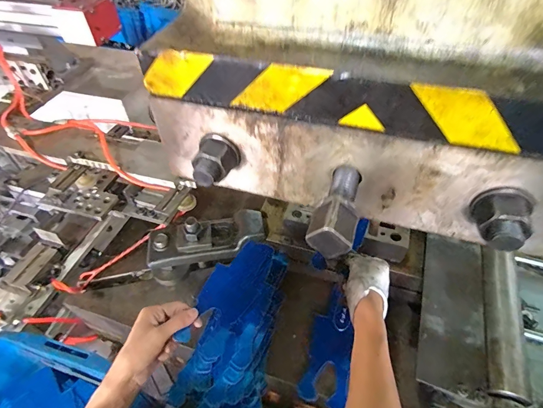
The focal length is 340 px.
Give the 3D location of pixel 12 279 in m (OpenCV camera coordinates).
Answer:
(-0.381, 0.111, 0.492)

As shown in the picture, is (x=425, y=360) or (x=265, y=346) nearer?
(x=425, y=360)

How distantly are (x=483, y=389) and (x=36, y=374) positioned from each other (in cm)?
75.6

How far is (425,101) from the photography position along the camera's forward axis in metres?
0.24

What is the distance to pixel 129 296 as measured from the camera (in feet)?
1.97

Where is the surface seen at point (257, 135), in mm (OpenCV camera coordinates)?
(-13, -63, 309)

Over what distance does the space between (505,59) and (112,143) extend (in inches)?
21.39

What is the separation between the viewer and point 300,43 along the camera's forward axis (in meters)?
0.28

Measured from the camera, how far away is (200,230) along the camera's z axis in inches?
21.47

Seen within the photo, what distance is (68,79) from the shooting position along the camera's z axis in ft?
3.39

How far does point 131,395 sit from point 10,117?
1.785 ft

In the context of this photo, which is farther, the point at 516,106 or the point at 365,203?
the point at 365,203

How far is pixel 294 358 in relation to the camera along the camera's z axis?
0.52 meters

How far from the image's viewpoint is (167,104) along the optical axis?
31.9 cm

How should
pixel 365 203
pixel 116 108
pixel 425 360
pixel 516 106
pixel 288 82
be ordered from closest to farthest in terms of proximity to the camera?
pixel 516 106, pixel 288 82, pixel 365 203, pixel 425 360, pixel 116 108

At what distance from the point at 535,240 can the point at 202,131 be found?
314 mm

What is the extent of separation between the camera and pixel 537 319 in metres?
0.49

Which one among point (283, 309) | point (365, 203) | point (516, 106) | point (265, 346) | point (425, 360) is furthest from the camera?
point (283, 309)

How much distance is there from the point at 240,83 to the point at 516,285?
51.7 cm

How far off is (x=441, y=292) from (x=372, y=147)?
1.039 ft

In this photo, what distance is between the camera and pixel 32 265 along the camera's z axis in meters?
0.51

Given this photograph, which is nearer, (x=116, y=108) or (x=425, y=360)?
(x=425, y=360)

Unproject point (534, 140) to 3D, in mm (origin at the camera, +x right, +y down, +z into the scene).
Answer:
(186, -45, 237)
